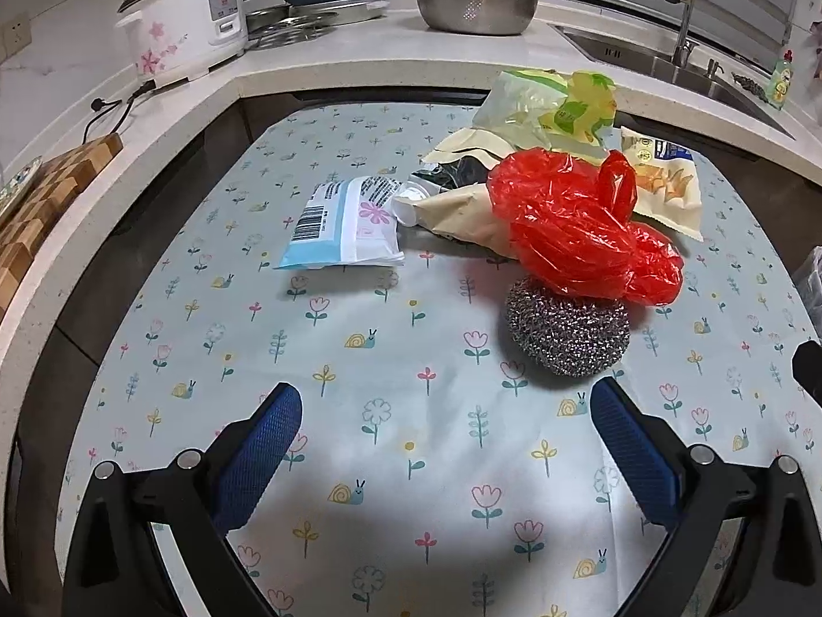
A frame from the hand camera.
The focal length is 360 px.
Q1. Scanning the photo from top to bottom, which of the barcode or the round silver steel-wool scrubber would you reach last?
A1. the round silver steel-wool scrubber

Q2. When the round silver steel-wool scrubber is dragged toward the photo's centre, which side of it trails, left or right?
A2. right

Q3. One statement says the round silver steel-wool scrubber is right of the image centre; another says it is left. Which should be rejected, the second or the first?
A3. the second

